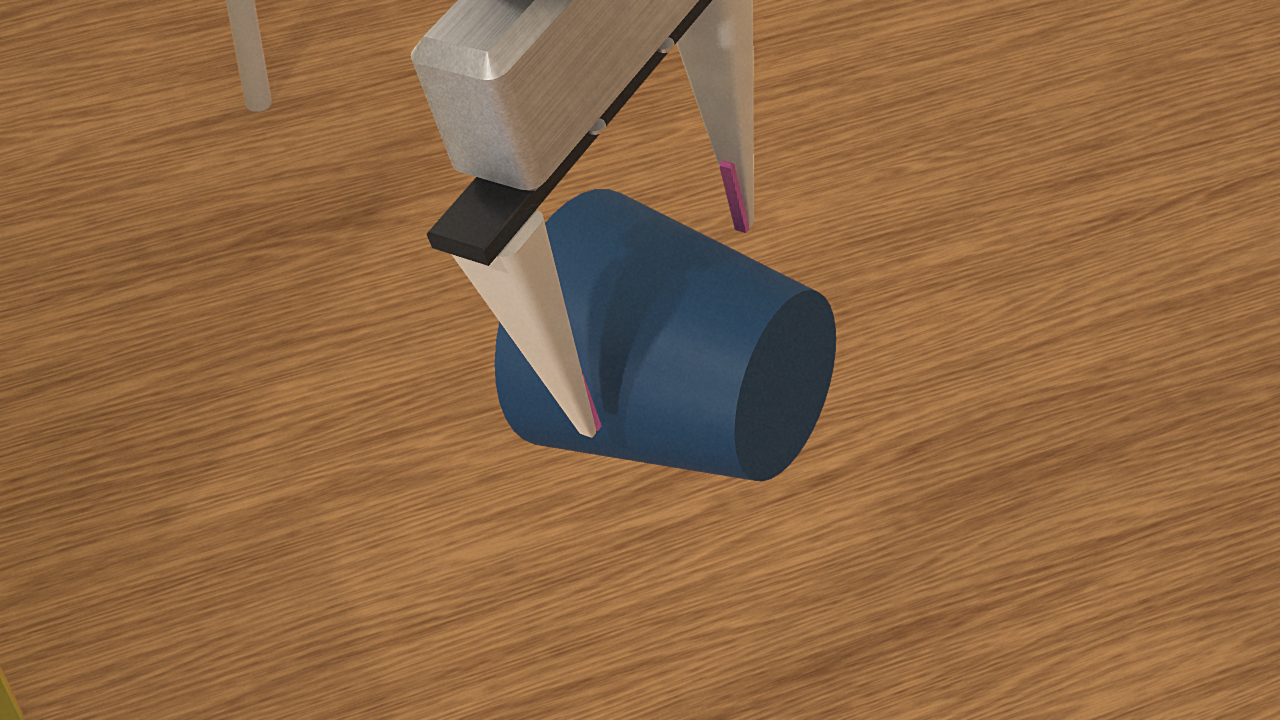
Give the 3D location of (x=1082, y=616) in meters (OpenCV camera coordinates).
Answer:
(0.381, 0.221, 1.601)

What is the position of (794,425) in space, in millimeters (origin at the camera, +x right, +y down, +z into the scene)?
(47, 20, 560)

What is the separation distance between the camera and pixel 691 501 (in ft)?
5.466

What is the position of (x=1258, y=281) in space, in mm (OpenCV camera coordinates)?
(617, -78, 1853)

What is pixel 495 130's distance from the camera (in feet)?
1.459

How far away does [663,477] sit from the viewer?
1.682 meters

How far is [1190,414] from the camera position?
1.744m

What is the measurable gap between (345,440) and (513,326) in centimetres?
123.2

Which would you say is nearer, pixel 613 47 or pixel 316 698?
pixel 613 47

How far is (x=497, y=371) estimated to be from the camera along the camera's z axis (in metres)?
0.555

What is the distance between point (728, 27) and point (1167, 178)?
1.521 meters

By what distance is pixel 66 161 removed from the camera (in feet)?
6.278

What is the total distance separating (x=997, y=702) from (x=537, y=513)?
1.409 feet

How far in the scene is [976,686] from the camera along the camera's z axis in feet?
5.102

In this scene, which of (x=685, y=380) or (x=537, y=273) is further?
(x=685, y=380)

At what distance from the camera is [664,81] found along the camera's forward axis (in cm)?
201.4

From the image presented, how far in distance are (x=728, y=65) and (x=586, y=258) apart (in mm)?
70

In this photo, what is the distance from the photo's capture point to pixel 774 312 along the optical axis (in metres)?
0.529

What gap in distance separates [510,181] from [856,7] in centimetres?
170.4

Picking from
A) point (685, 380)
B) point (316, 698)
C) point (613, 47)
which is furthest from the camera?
point (316, 698)

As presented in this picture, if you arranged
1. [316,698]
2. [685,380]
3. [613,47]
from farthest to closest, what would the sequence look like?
[316,698] → [685,380] → [613,47]

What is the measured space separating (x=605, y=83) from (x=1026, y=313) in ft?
4.609
